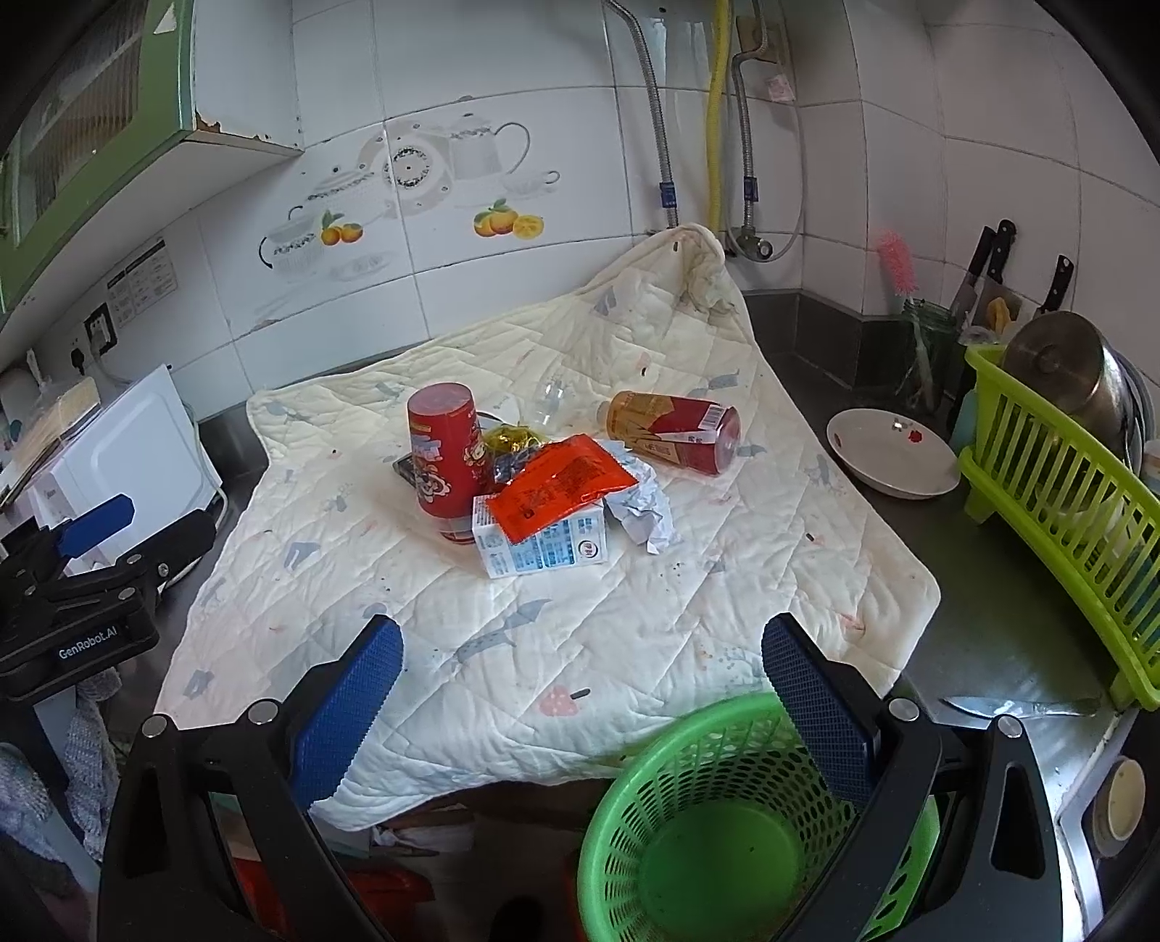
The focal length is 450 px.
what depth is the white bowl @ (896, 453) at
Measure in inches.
18
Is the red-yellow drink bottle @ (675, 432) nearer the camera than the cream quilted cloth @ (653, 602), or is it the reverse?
cream quilted cloth
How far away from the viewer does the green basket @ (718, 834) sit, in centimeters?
39
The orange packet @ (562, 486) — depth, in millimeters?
356
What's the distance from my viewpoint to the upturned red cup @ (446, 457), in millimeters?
359
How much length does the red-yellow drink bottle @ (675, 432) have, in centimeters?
16
